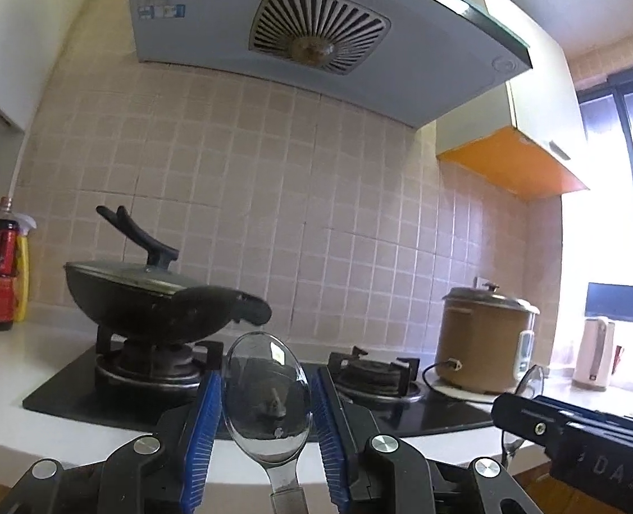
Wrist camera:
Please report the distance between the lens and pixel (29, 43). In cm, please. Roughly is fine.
50 cm, roughly.
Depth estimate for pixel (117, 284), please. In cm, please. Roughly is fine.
Depth: 40 cm.
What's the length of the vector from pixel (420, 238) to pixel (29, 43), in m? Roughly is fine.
roughly 1.24 m
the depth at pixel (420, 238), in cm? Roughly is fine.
Somewhere near 106 cm.
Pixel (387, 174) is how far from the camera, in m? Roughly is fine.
1.03 m or so.
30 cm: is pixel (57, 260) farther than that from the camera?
Yep.
